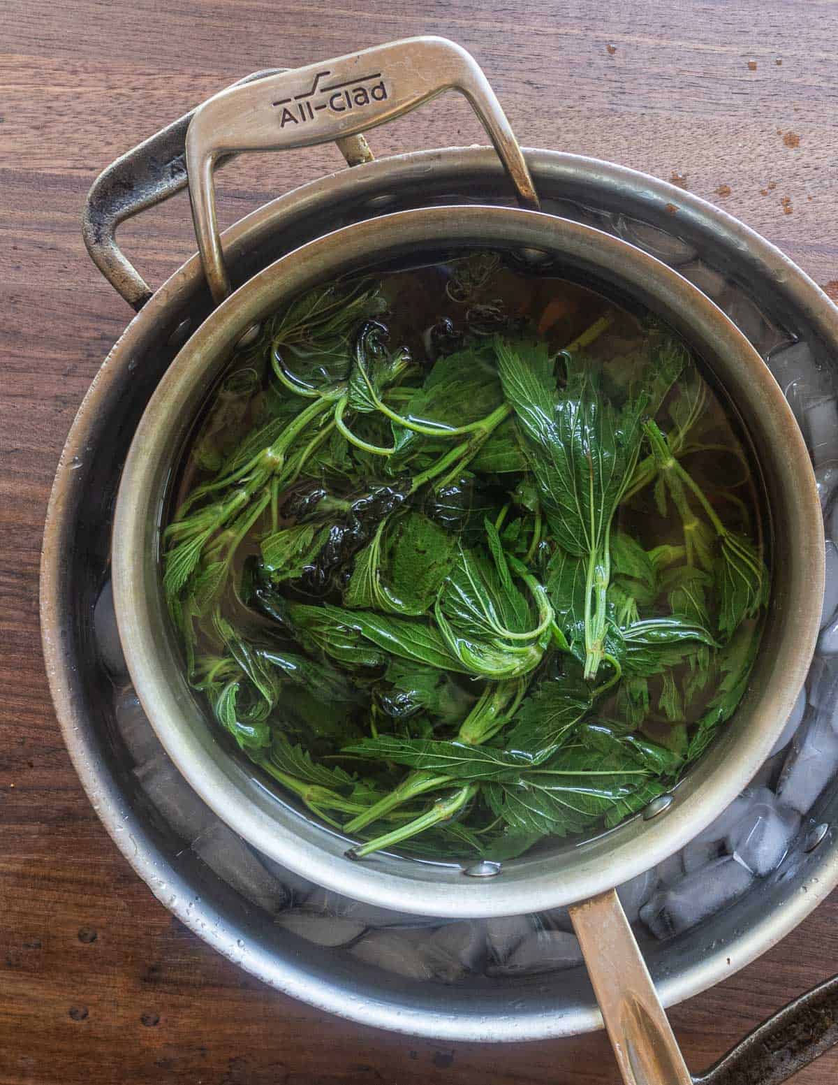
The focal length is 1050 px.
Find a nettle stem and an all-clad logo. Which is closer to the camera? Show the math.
Nettle stem: at (419, 822), depth ~ 35.8 cm
All-clad logo: at (331, 98), depth ~ 30.9 cm
Comparison: 30.9 < 35.8
Closer: all-clad logo
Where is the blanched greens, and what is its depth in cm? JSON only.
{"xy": [466, 562], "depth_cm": 35.7}
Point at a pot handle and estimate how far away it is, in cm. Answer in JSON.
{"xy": [333, 119], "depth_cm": 31.0}
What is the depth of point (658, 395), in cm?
36.0
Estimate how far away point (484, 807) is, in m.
0.37
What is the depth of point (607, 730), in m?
0.36
